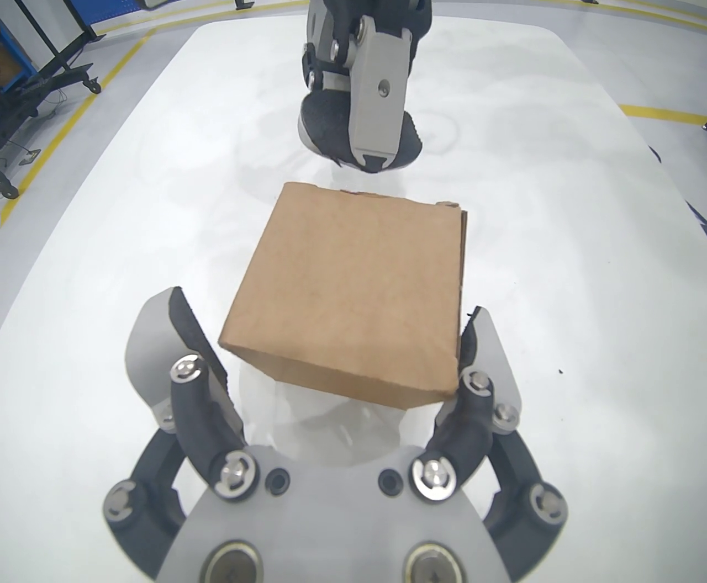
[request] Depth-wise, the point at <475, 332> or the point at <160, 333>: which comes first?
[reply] the point at <160, 333>
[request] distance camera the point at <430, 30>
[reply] approx. 37.1 cm
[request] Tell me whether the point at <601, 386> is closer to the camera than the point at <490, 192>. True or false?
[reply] true
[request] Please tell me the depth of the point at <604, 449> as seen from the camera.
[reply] approx. 13.4 cm
